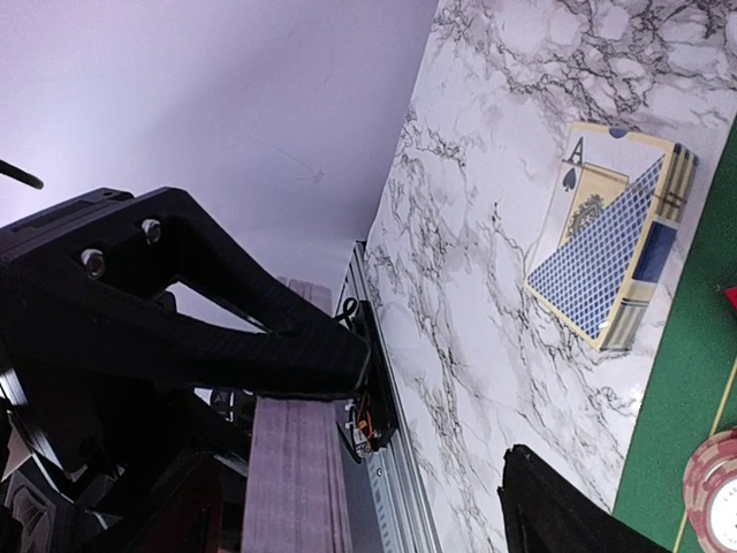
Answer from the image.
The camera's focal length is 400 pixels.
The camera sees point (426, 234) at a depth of 0.375 meters.
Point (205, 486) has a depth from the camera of 0.082 meters.
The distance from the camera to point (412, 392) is 0.367 meters.
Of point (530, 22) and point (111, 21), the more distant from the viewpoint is point (111, 21).
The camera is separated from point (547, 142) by 0.212 meters.
